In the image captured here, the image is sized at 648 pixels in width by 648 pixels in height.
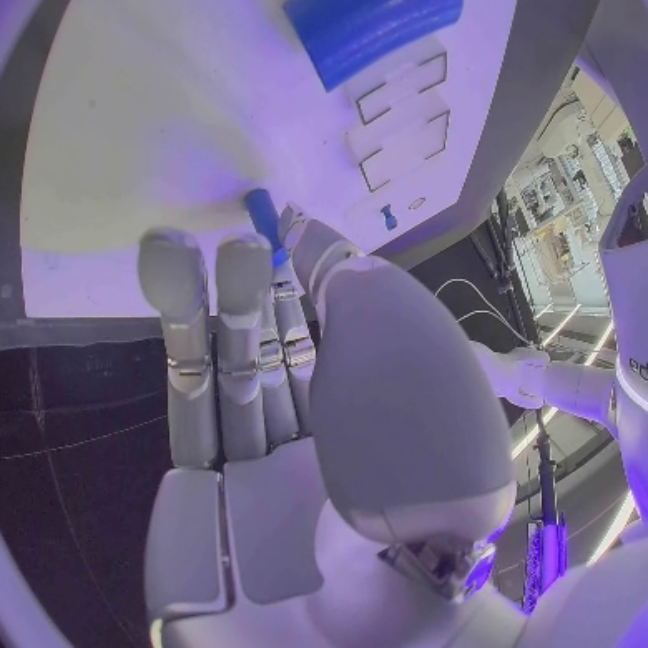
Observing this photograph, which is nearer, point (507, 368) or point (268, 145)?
point (268, 145)

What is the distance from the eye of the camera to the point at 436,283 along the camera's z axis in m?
0.70

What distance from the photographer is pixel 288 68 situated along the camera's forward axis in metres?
0.07

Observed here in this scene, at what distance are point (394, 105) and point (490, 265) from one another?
736 mm

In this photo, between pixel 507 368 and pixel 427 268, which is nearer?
pixel 507 368

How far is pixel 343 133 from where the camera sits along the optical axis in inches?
4.83

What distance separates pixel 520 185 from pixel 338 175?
11.348 ft

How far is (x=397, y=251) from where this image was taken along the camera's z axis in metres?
0.43

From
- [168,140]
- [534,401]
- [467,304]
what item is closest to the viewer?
[168,140]

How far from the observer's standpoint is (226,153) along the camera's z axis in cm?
10.3

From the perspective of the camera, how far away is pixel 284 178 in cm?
14.1

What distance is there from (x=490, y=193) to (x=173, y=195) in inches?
20.05

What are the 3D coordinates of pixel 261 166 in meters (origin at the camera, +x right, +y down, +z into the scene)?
(-0.040, -0.077, 0.123)

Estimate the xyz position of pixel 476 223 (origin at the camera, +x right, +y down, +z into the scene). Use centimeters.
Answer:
(43.3, -22.5, 52.2)

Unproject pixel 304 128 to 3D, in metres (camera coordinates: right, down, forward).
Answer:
(-0.012, -0.089, 0.110)

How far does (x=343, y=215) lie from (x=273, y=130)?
12.2 cm

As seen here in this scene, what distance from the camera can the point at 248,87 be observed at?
76mm

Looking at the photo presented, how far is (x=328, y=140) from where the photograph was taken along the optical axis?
0.12 metres

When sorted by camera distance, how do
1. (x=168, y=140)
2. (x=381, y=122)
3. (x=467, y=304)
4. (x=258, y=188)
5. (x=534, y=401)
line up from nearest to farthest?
(x=168, y=140) < (x=381, y=122) < (x=258, y=188) < (x=534, y=401) < (x=467, y=304)

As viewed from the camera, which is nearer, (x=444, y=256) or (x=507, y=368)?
(x=507, y=368)

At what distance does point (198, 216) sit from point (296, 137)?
0.08 m

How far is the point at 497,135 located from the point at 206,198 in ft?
0.97

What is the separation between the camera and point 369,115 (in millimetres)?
102
